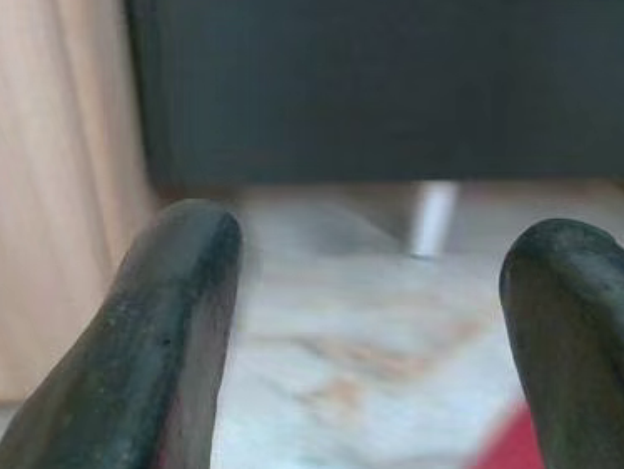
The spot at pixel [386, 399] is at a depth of 80 cm.
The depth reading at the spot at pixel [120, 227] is 53 cm.
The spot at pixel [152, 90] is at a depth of 62 cm.
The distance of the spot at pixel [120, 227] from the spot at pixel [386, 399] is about 41 cm.
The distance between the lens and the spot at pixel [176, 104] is 64 cm.
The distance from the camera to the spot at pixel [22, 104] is 44 cm.
